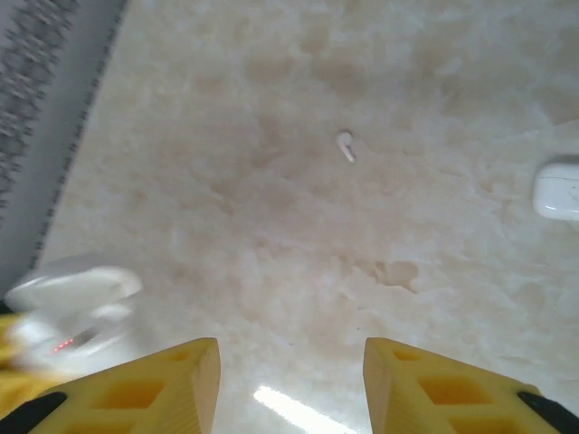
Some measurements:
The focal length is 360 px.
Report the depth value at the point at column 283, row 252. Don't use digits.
thirty-eight centimetres
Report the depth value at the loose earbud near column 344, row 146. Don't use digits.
thirty-seven centimetres
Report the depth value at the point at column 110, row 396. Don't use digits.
seven centimetres
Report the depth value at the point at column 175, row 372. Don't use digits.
seven centimetres
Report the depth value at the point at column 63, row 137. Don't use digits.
sixty centimetres
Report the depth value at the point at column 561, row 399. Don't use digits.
twenty-seven centimetres
